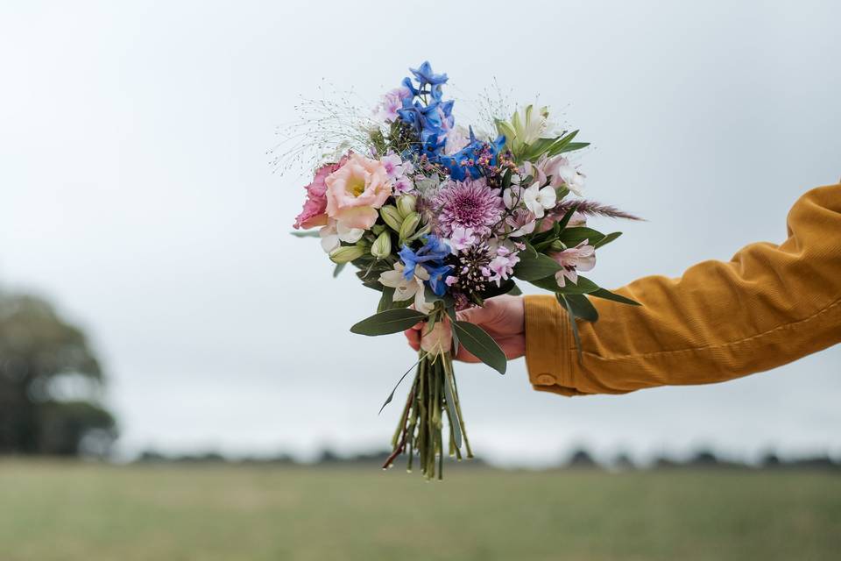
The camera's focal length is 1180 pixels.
- Tell me the distance from the viewpoint to the bouquet of flowers near 452,237. Use m. Reply in plain English.
- Around 1.17 m.
- Does the bundle of stems lie beyond 3 m of the camera?
- No.
- distance the bundle of stems near 431,418 and the blue delphinium flower near 427,110
Use m. Reply in plain English.
- 0.32 m or so.
- depth of the blue delphinium flower near 427,110
Use m. Reply in plain English.
- Close to 1.21 m.
- I'm checking: the green eucalyptus leaf near 388,322 further than 3 m from the camera?
- No.
- From the camera, how far is the jacket cuff (m)? Reply in plain English.
- It's 1.34 m away.
- Quick one: depth of point 817,271 (m)? Reply in plain English.
- Somewhere near 1.29 m.
- Please report the distance between the lens and point 356,236. Use m. Reply in plain English.
- 1.18 m, roughly.
